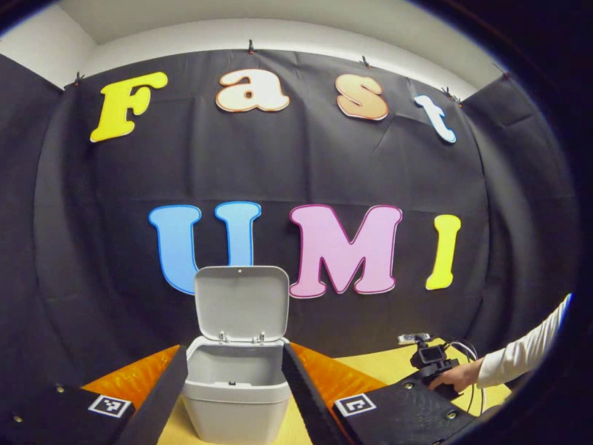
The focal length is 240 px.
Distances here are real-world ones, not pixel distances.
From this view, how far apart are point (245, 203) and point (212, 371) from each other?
52.8cm

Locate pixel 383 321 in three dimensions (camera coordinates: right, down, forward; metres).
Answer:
(0.342, 0.388, 0.740)

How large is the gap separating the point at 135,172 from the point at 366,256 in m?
0.78

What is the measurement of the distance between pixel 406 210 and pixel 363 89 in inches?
20.51

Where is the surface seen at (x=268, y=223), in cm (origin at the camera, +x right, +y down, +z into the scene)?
(-7.9, 0.5, 67.0)

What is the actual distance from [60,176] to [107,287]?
0.49 metres

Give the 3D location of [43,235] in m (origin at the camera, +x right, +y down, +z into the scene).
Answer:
(-0.776, 0.020, 0.402)

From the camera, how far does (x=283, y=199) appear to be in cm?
67.8

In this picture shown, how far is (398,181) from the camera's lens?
73.2 cm

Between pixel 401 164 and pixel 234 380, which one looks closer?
pixel 234 380

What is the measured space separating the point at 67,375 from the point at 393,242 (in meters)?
1.30

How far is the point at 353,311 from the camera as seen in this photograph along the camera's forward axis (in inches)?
28.29

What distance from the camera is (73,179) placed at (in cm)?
51.2

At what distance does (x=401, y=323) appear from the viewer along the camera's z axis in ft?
2.47

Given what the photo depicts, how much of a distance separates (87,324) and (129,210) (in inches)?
20.44

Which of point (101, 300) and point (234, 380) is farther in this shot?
point (101, 300)

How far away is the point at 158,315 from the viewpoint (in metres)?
0.61

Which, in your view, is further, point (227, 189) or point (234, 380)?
point (227, 189)

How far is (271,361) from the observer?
451 millimetres

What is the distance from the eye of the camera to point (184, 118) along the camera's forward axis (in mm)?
622

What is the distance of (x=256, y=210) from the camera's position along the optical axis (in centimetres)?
66.3
